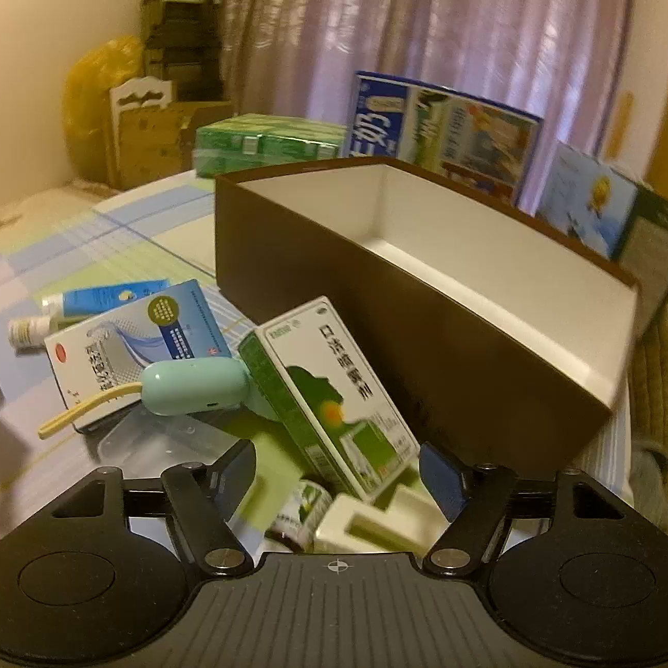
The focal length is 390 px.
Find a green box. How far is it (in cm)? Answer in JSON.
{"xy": [305, 363], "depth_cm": 21.0}
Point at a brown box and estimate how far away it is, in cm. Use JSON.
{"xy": [490, 326], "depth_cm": 17.5}
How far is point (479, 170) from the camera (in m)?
0.46
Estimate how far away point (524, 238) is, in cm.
36.2
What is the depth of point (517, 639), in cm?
3.7
